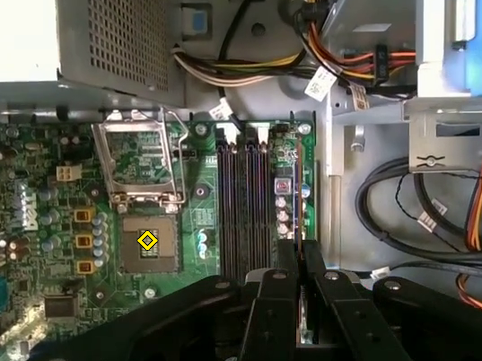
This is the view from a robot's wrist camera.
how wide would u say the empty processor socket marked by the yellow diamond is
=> 39 millimetres
